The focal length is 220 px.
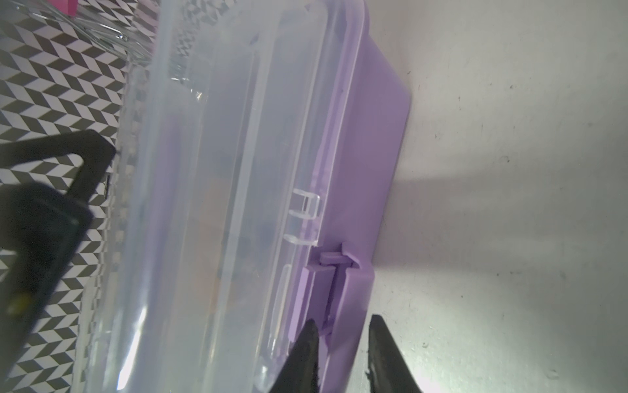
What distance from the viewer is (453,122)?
0.128 meters

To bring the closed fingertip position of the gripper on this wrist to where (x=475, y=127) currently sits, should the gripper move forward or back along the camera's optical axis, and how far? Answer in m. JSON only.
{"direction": "forward", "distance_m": 0.027}

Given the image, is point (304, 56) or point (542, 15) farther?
point (542, 15)

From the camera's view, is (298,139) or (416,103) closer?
(298,139)

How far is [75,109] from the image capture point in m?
0.504

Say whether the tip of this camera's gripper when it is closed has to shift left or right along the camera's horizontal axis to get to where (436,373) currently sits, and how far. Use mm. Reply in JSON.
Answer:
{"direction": "right", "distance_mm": 59}

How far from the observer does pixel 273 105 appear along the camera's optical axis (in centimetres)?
8.7

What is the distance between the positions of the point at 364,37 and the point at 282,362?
0.128 metres

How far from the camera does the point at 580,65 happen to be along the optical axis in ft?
0.322

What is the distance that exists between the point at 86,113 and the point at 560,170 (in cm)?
79.7

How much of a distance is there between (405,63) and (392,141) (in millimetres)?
56

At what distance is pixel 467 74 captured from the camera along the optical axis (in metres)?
0.126

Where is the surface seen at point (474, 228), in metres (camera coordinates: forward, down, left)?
(0.117, 0.014, -0.083)

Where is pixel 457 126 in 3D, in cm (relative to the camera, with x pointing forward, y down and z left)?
(12.7, -3.9, -8.0)

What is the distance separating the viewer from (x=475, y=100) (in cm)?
12.3

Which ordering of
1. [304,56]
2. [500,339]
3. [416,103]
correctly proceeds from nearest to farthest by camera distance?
[304,56]
[500,339]
[416,103]

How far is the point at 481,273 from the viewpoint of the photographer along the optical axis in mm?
113

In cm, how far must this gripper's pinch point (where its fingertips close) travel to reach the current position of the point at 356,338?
1.3

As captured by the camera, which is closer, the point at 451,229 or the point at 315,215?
the point at 315,215

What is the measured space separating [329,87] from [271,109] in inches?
0.96

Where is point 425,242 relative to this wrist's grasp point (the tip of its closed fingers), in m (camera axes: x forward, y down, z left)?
(0.037, -0.027, -0.059)

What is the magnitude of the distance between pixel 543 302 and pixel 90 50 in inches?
32.00

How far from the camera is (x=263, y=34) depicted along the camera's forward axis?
8.2cm

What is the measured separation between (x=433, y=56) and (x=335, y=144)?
10.5 cm

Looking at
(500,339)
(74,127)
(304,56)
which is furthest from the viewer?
(74,127)

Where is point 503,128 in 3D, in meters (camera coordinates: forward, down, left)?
(0.114, -0.034, -0.095)

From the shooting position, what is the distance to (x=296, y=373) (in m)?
0.063
